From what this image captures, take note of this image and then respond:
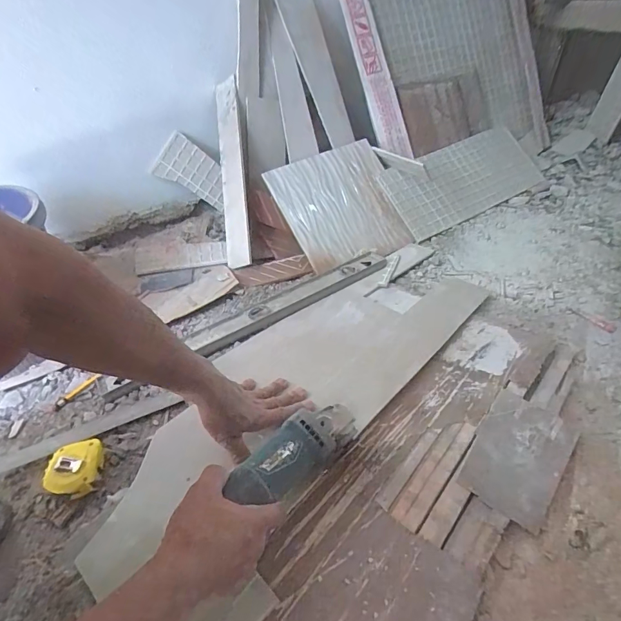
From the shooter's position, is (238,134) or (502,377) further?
(238,134)

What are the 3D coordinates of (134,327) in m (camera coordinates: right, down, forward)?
(-0.152, 0.015, 0.355)

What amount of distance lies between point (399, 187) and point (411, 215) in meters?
0.085

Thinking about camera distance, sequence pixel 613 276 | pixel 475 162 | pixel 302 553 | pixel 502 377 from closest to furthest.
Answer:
pixel 302 553 → pixel 502 377 → pixel 613 276 → pixel 475 162

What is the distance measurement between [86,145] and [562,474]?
1163mm

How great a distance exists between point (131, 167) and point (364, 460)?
92.6 centimetres

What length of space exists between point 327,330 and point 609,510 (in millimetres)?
469

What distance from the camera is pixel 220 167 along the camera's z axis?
1041 mm

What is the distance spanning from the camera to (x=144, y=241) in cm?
110.0

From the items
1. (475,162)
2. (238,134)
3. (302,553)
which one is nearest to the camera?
(302,553)

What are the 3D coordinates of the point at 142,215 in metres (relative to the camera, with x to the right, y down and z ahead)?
(-0.452, -0.256, 1.102)

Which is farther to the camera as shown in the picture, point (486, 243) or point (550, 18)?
point (550, 18)

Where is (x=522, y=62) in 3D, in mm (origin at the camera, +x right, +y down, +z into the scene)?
(609, -712, 1177)

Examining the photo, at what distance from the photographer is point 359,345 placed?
706 millimetres

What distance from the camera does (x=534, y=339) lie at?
2.340 feet

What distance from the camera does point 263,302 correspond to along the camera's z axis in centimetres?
85.2

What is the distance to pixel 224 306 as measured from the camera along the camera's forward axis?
34.29 inches

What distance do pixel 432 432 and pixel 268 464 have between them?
9.93 inches

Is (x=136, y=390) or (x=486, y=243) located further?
(x=486, y=243)

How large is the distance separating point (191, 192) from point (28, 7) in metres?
0.469

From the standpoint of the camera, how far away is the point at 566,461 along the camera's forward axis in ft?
1.761

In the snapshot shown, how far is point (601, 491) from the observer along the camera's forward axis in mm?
512

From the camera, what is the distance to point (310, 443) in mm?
469
